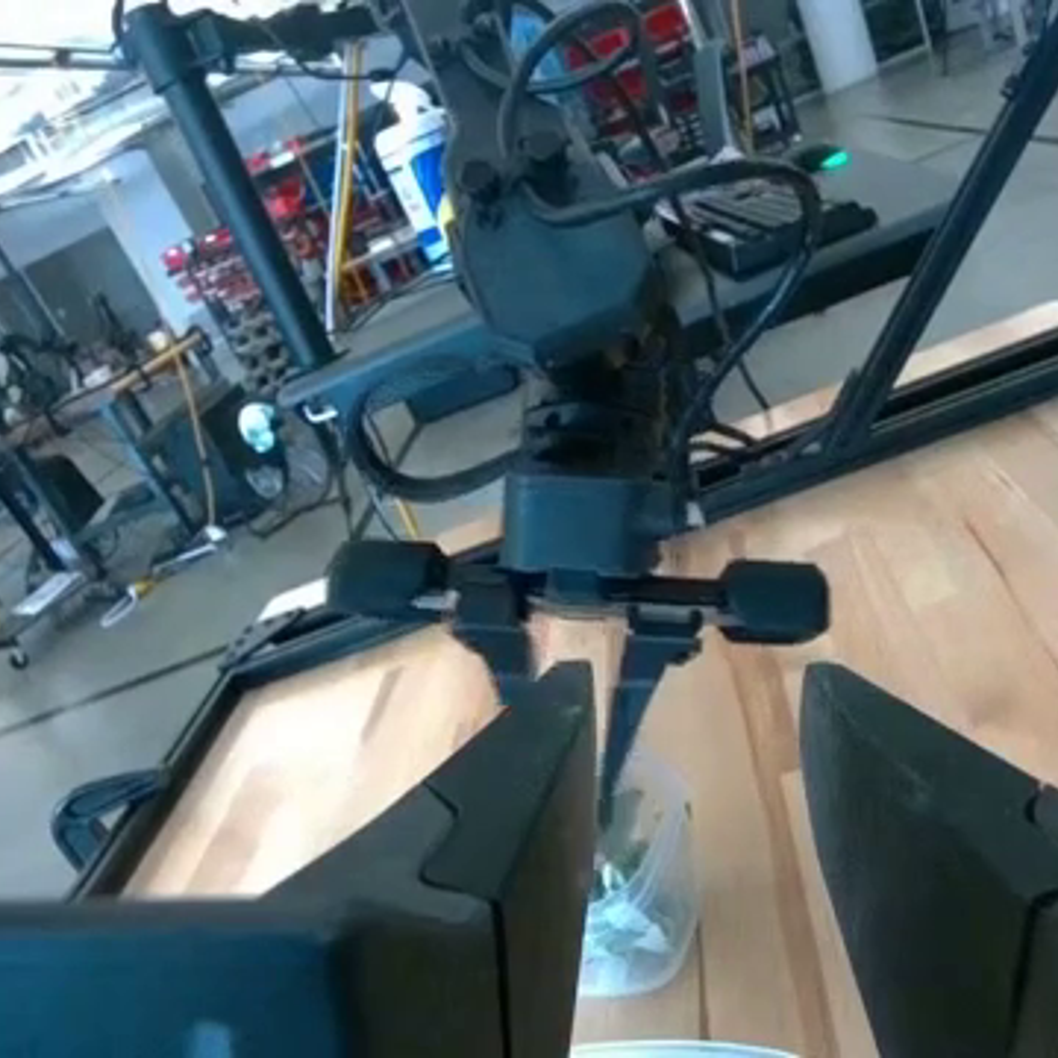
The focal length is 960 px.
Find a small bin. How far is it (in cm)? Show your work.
Location: (642, 909)
Opposite edges: (629, 993), (666, 767)
Apparent size = √((666 − 629)² + (993 − 767)²) = 229 px
Physical size ≈ 8.5 cm
Distance from the camera = focal length × physical size ÷ apparent size = 960 × 8.5 ÷ 229 = 35.6 cm
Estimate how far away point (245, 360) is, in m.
3.896
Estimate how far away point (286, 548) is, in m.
3.860
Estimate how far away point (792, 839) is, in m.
0.396
